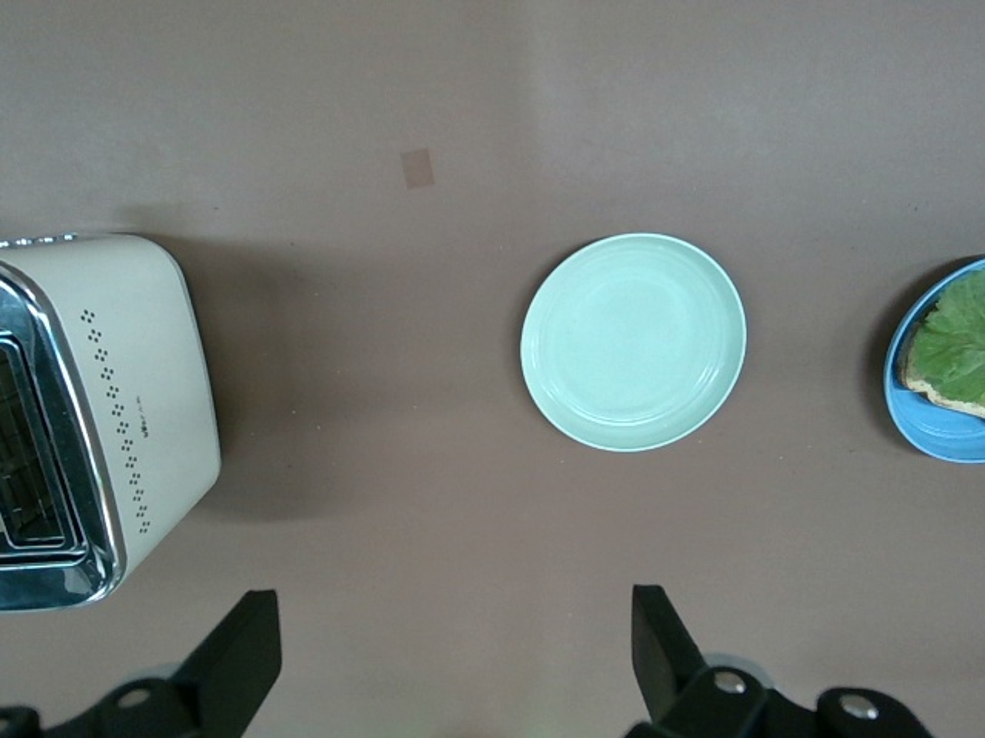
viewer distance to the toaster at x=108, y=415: 40 cm
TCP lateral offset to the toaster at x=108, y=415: left: 25 cm
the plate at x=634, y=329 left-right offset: right: 13 cm
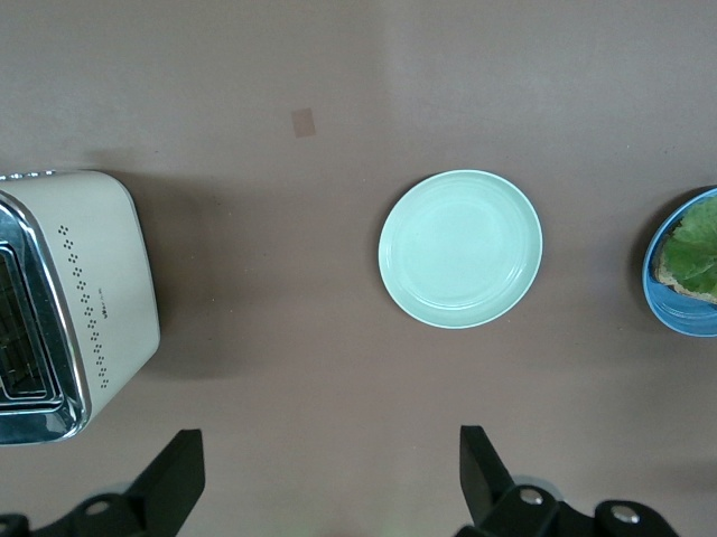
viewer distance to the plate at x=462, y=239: 54 cm
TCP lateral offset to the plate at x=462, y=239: right: 13 cm
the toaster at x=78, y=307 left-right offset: left: 25 cm
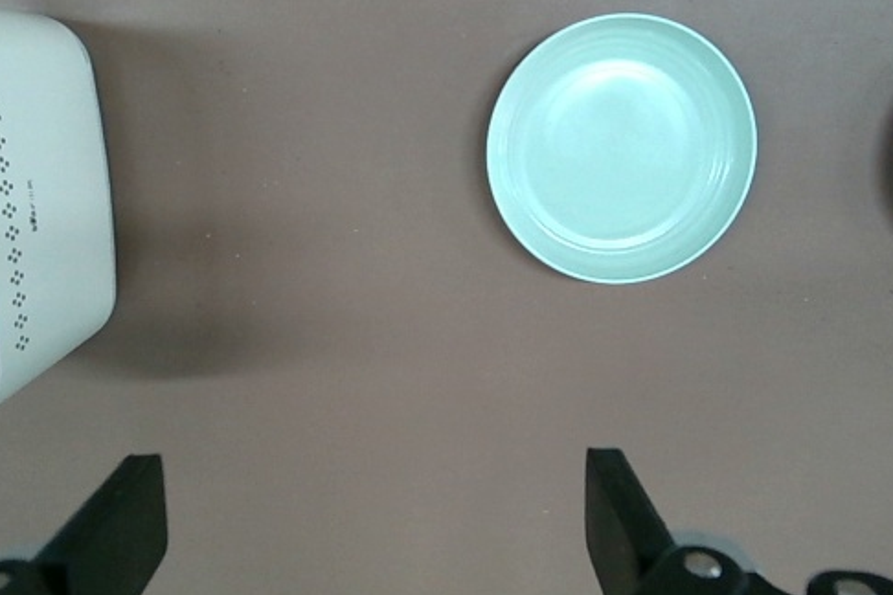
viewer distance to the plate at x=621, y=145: 54 cm
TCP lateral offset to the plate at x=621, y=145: right: 16 cm
